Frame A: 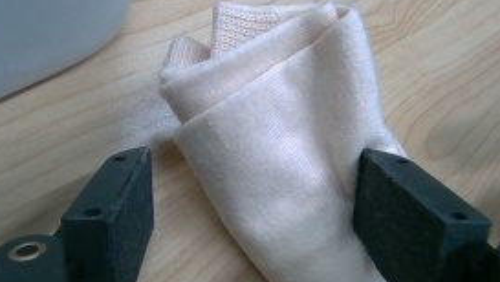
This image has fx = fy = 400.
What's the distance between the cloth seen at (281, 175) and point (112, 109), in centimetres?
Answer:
6.1 centimetres
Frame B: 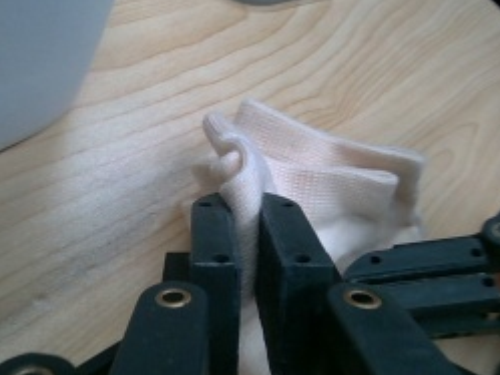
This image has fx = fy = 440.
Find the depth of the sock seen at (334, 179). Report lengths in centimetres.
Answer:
13.0 centimetres
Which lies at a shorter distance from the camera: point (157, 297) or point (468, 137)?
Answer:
point (157, 297)
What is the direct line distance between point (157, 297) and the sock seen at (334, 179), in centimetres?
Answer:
7.6 centimetres
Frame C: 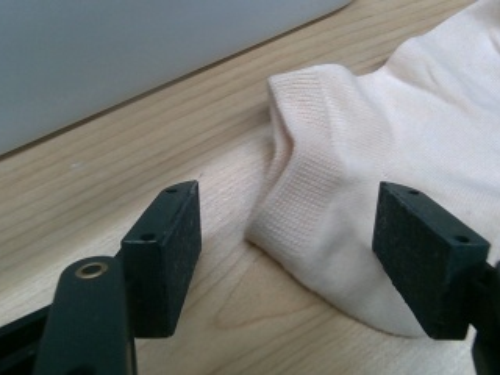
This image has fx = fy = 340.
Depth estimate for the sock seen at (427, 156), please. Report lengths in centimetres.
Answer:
13.2 centimetres
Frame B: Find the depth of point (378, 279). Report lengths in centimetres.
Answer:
11.4 centimetres
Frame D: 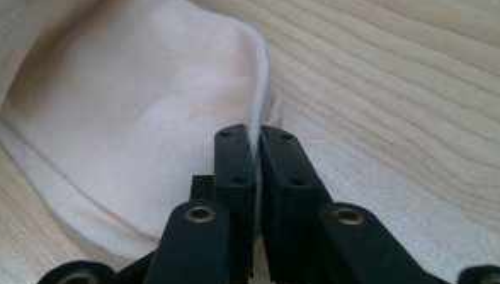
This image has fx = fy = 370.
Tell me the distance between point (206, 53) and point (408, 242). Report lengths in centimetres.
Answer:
8.6 centimetres
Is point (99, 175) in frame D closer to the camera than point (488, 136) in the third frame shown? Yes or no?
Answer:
yes
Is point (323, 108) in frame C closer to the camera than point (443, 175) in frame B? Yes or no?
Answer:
yes
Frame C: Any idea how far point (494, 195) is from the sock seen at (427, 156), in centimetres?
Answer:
2.9 centimetres
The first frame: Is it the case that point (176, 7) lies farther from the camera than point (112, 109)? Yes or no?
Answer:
yes
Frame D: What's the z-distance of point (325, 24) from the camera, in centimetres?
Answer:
15.1 centimetres
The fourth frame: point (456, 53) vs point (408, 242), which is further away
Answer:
point (456, 53)
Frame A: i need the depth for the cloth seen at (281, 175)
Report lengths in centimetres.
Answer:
9.4 centimetres
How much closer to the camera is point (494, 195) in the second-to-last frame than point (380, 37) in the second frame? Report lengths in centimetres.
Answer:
16.1 centimetres
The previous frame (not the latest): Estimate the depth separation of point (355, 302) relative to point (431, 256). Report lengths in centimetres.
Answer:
3.5 centimetres
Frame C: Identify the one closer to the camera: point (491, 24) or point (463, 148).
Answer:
point (463, 148)
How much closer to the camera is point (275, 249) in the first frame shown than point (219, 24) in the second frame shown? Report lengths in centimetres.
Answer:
11.6 centimetres
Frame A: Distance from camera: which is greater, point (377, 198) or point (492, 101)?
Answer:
point (492, 101)
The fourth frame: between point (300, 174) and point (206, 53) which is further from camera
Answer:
point (206, 53)
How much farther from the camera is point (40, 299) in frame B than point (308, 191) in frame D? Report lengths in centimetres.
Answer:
3.3 centimetres
